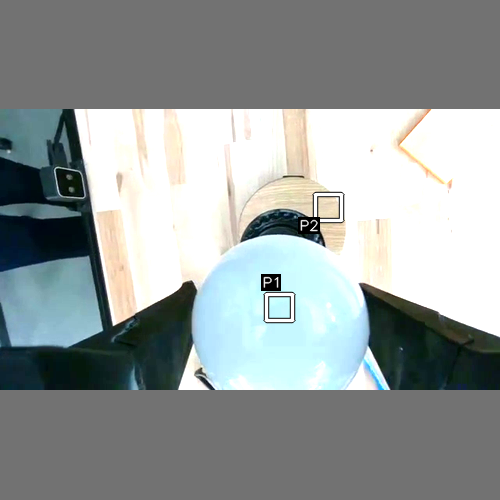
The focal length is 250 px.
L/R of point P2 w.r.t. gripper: right
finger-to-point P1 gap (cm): 3.2
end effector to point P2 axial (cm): 21.9
